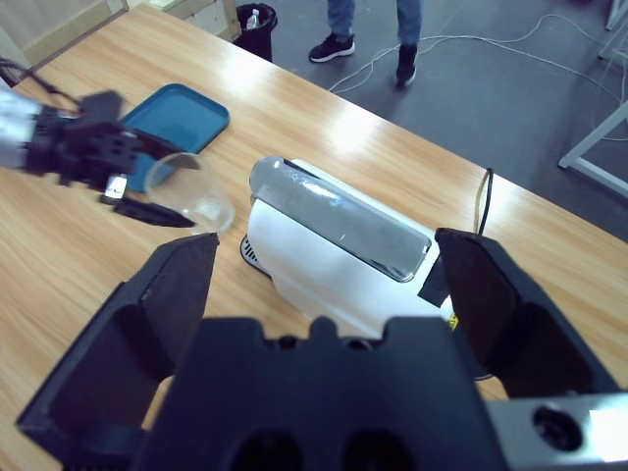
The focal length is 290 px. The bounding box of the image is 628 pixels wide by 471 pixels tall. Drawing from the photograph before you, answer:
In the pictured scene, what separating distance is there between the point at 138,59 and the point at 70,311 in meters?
0.55

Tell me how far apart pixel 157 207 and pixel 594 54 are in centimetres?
297.4

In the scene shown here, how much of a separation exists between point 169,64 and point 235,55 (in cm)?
14.4

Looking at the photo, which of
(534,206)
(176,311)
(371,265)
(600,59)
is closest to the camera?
(176,311)

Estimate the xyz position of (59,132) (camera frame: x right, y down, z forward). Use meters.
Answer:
(-0.209, -0.093, 0.226)

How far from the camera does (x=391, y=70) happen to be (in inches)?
69.88

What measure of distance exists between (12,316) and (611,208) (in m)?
2.20

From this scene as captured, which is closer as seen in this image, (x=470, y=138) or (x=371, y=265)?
(x=371, y=265)

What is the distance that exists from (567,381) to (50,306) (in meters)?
0.58

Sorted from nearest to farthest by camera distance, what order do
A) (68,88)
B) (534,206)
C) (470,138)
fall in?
1. (534,206)
2. (68,88)
3. (470,138)

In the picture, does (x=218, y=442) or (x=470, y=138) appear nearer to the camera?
(x=218, y=442)

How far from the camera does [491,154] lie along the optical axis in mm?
1543

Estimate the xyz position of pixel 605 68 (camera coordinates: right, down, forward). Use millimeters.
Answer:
(1955, -1251, 1906)

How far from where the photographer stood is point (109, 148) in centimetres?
24.6

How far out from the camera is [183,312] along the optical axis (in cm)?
9.0

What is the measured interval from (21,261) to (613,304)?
3.112 ft

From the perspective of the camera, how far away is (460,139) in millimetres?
1578

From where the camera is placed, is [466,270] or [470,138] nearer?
[466,270]

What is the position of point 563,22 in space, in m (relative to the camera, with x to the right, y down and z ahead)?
(1.819, -1.716, 2.092)

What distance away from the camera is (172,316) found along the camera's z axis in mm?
84

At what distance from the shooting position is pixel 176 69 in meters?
0.62

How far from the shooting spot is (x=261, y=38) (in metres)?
1.51

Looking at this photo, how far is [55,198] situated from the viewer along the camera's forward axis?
487mm
